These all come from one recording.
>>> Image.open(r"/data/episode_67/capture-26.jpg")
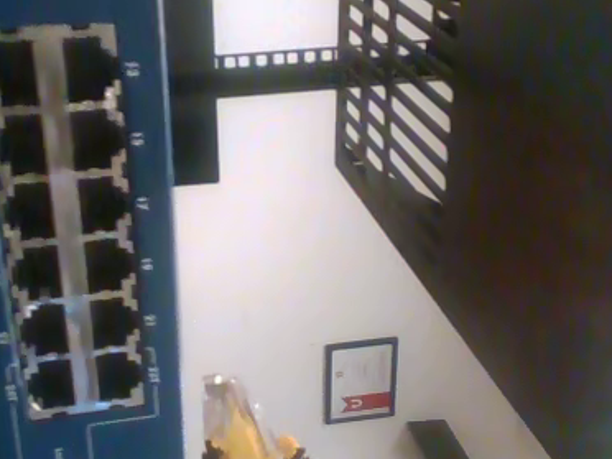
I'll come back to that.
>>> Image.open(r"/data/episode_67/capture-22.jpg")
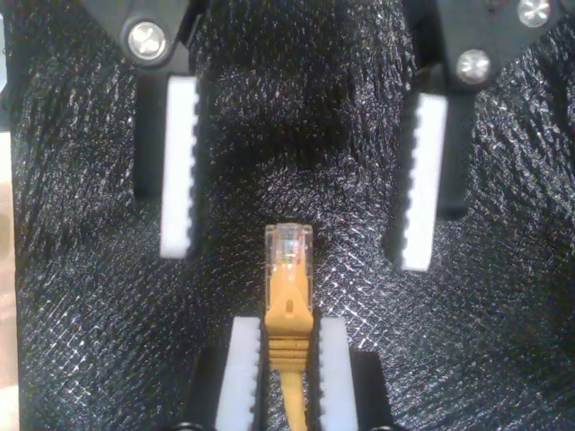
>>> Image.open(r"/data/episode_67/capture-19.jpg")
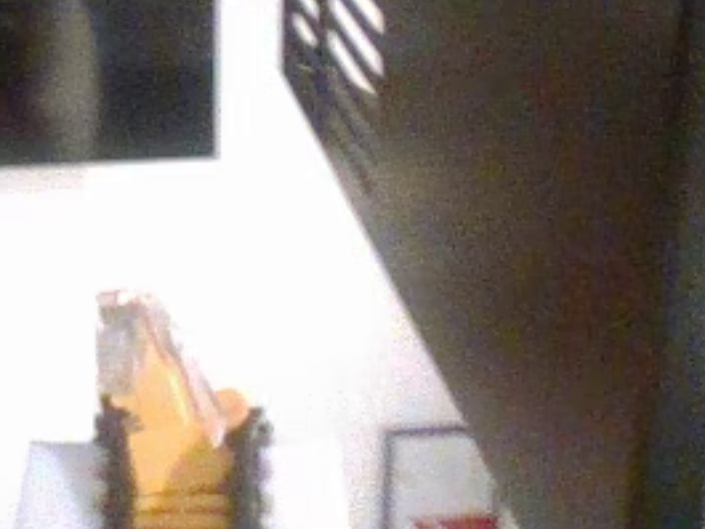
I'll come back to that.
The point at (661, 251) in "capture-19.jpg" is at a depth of 30 centimeters.
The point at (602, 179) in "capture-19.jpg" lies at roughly 33 centimeters from the camera.
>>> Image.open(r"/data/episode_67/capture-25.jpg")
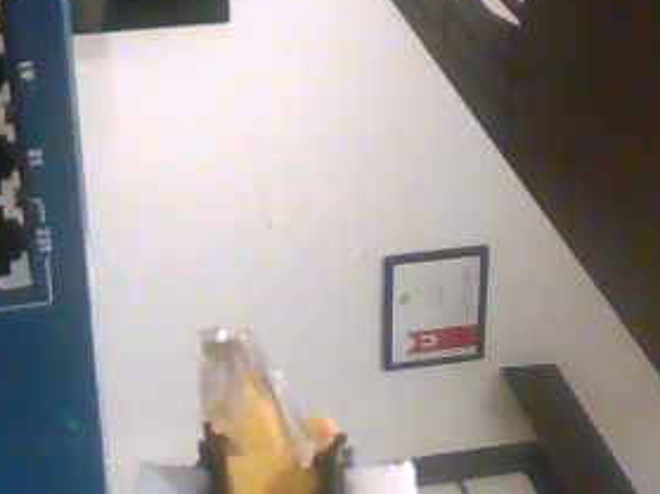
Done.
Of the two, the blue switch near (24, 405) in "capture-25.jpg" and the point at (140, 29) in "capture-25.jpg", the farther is the point at (140, 29) in "capture-25.jpg".
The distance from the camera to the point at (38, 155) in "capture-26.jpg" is 20 centimeters.
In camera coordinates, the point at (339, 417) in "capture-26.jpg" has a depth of 293 centimeters.
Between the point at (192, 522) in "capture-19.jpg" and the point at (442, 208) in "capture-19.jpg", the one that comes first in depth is the point at (192, 522) in "capture-19.jpg".
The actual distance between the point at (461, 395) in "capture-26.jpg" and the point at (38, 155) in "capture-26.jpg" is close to 288 centimeters.
